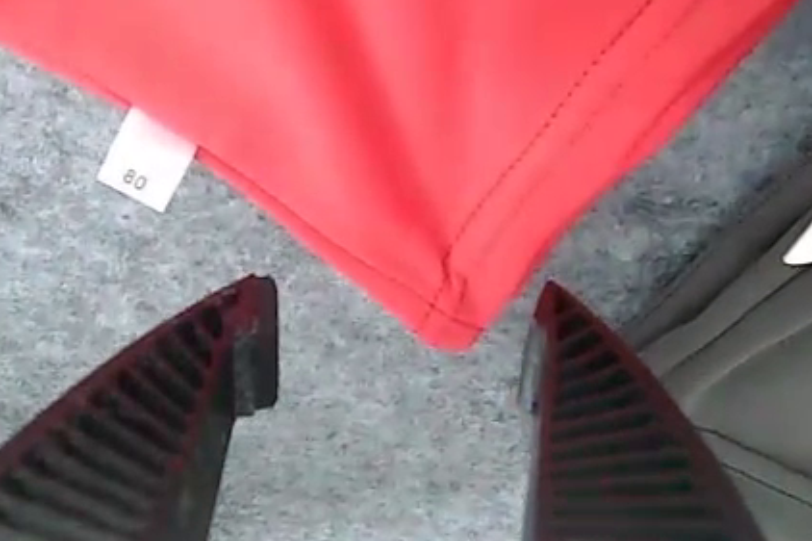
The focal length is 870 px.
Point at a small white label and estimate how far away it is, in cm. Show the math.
Position in the image: (149, 158)
Edge pixels: (114, 143), (182, 178)
Size in the image = √((182 - 114)² + (178 - 143)²) = 76 px
True size ≈ 1.7 cm
Distance = focal length × true size / size in the image = 870 × 1.7 / 76 = 19.5 cm
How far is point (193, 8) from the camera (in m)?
0.173
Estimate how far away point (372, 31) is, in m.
0.171
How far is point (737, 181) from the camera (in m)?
0.186
